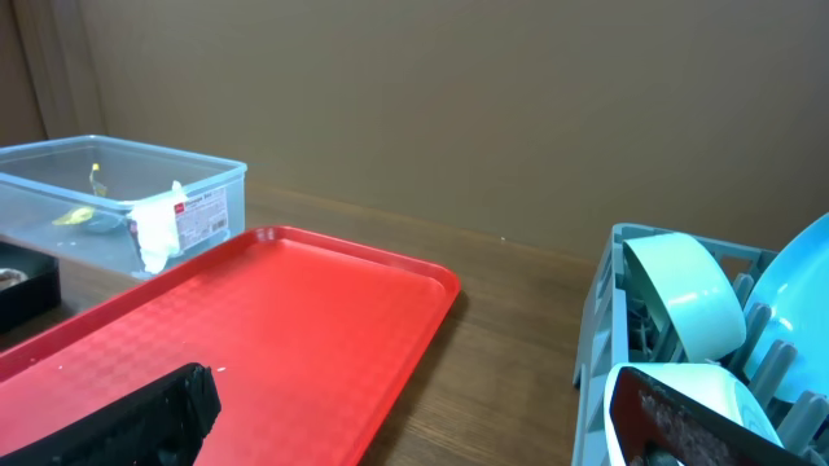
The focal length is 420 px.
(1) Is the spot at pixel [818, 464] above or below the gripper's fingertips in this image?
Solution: below
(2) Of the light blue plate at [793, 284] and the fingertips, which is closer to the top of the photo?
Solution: the light blue plate at [793, 284]
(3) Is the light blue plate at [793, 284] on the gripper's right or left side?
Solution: right
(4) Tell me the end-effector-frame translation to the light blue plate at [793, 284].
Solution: right by 0.328 m; down by 0.118 m; forward by 0.238 m
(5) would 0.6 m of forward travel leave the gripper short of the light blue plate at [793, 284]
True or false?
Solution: false
